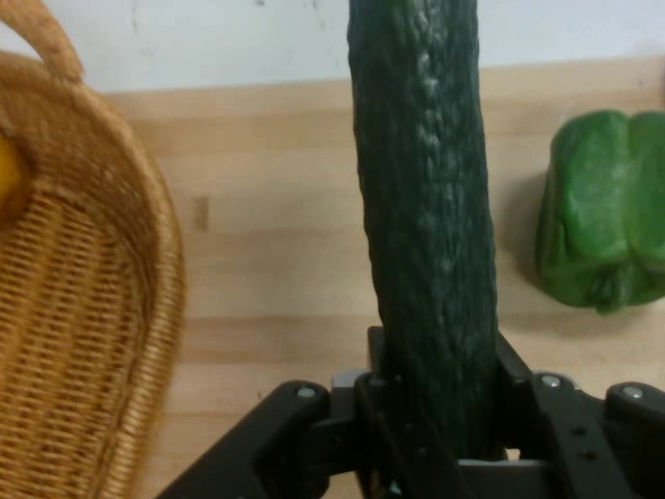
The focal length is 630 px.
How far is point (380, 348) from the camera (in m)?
0.15
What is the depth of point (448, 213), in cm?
13.7
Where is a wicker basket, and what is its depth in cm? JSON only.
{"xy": [90, 259], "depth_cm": 34.3}
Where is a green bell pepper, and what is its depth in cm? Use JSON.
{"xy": [601, 226], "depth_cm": 25.0}
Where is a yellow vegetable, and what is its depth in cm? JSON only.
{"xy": [15, 174], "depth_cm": 33.6}
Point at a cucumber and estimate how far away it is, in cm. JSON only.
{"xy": [419, 132], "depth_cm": 13.4}
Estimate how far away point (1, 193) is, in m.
0.33
